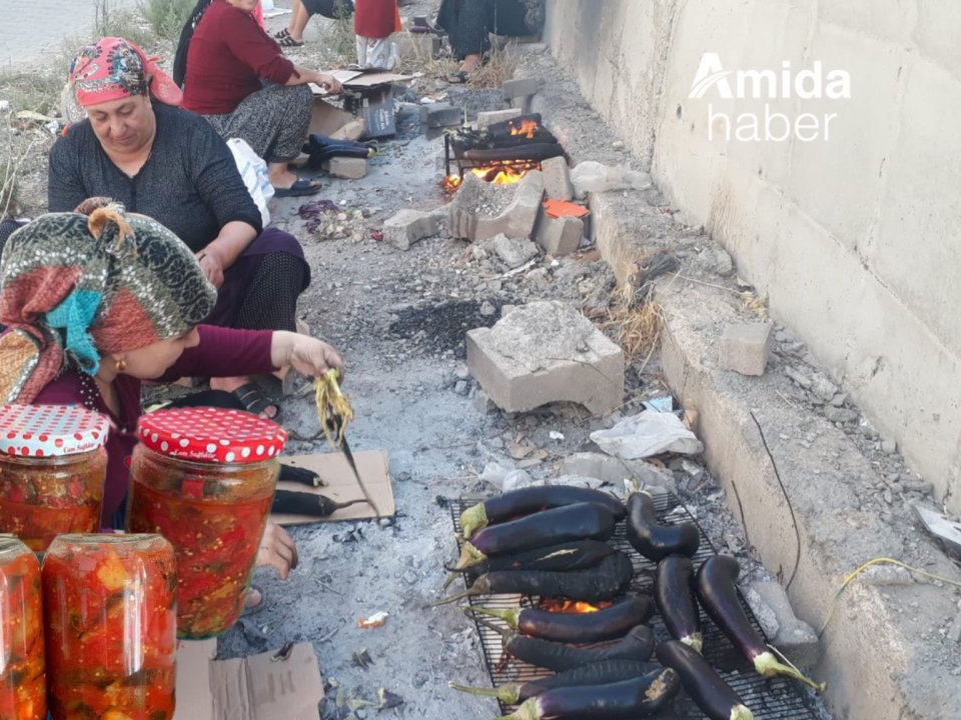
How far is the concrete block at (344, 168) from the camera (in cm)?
759.0
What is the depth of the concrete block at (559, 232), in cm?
583.6
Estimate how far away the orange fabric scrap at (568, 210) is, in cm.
600.0
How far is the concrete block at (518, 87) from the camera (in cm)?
860.5
